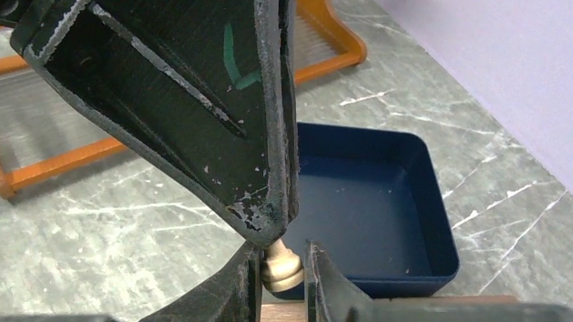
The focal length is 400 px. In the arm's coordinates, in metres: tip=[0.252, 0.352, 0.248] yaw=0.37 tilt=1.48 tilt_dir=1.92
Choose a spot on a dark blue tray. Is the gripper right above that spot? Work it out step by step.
Dark blue tray: pixel (373, 213)
Where the gripper would land: (286, 251)
Gap right in the image ≈ 0.135 m
Gap up in the image ≈ 0.183 m
Image right, in the arm's axes = (cos(yaw), sin(yaw)) = (cos(0.37), sin(0.37)) = (0.932, 0.362)
Image up, in the arm's axes = (-sin(yaw), cos(yaw)) = (-0.362, 0.932)
Move = gap right · image right + gap up · image up = 0.135 · (0.932, 0.362) + 0.183 · (-0.362, 0.932) = (0.060, 0.219) m
New position = tip + move = (0.252, 0.352) + (0.060, 0.219) = (0.312, 0.571) m
Distance to move = √(0.060² + 0.219²) = 0.227 m
Lined up (within 0.02 m)? 0.227 ≥ 0.02, so no
